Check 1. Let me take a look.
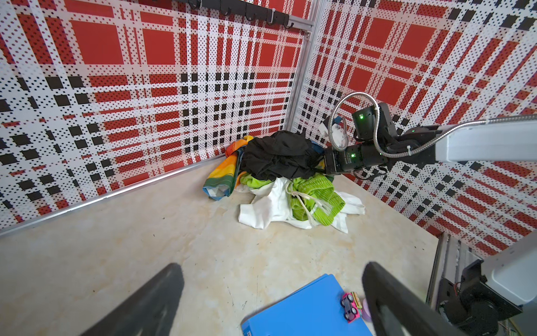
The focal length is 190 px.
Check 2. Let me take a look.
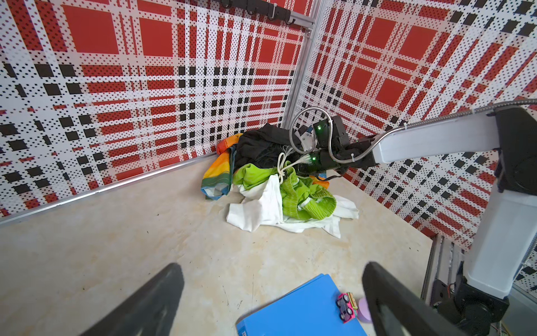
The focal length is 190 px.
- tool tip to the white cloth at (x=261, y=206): 16 in
